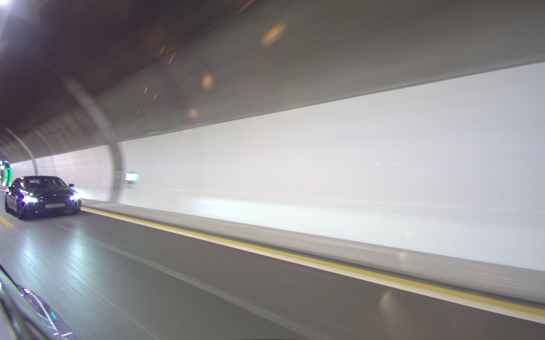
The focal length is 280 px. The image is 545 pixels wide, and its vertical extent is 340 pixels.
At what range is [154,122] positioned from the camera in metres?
11.3

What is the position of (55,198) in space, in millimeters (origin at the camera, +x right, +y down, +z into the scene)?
(-8432, 1132, 11234)

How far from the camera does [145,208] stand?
12.2 metres

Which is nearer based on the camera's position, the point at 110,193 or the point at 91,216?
the point at 91,216

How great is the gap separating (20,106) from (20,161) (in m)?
17.6

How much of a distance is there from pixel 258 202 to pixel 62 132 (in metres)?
17.2

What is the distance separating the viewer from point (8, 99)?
18.7 meters

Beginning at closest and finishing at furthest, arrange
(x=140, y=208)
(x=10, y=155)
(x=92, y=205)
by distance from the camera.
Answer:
(x=140, y=208) → (x=92, y=205) → (x=10, y=155)

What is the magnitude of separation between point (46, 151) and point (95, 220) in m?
18.8

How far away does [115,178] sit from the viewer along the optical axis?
14.8 m

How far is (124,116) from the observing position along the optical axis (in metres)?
12.5

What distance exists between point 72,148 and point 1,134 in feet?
54.7

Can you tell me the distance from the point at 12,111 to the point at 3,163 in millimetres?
28095

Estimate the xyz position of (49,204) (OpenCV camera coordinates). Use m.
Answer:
(-8.60, 1.36, 11.13)

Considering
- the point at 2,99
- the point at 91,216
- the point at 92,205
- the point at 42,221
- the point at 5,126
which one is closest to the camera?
the point at 42,221

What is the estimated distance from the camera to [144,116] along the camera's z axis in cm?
1147

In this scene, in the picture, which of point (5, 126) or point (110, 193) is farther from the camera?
point (5, 126)

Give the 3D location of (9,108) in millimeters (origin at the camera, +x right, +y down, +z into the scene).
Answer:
(-18578, -4242, 20322)

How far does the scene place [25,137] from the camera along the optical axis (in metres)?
24.6

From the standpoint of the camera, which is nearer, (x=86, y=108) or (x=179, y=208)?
(x=179, y=208)

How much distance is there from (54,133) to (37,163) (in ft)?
35.0

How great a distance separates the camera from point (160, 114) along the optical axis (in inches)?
423

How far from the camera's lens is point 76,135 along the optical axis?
17.3 m
